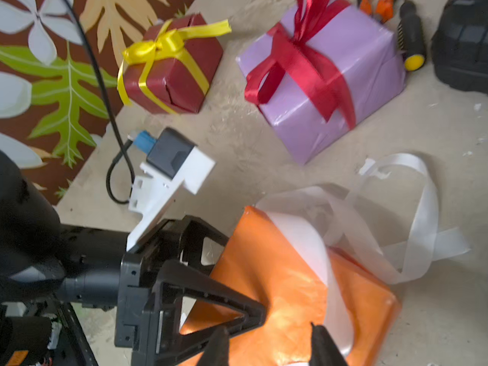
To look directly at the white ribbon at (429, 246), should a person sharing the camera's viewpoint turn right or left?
right
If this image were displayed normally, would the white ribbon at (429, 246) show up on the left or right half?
right
